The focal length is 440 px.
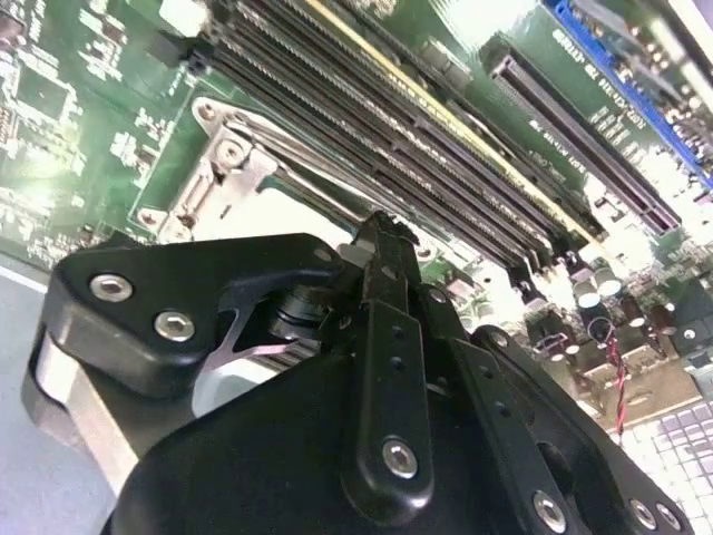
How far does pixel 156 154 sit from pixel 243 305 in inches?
3.54

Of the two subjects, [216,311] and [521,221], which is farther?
[521,221]

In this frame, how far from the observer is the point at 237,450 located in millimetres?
60

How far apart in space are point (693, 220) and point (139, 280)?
0.182 metres

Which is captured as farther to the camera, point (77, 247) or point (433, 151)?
point (77, 247)

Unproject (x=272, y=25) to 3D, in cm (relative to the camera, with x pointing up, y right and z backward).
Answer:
(6.6, -2.2, -12.0)

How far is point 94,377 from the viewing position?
6.7 centimetres

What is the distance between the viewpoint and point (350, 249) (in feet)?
0.433

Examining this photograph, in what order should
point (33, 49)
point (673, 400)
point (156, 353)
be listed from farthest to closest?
point (673, 400), point (33, 49), point (156, 353)

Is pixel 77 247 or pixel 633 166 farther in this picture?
pixel 77 247

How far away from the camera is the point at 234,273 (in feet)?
0.289

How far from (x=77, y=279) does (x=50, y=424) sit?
29mm

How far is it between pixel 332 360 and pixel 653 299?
0.553 ft

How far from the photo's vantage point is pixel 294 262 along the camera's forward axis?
102mm

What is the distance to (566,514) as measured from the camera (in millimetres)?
64

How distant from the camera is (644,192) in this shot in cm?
14.1

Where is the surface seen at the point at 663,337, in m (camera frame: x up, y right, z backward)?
(-0.032, 0.136, -0.192)

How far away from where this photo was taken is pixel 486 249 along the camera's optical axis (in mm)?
171

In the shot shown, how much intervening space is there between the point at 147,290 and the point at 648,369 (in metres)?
0.210

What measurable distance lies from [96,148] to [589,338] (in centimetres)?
22.0

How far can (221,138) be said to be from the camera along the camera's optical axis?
14.3cm

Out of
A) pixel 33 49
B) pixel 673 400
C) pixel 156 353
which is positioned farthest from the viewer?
pixel 673 400

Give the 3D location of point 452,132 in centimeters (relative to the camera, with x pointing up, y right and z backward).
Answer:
(4.2, 3.1, -14.0)
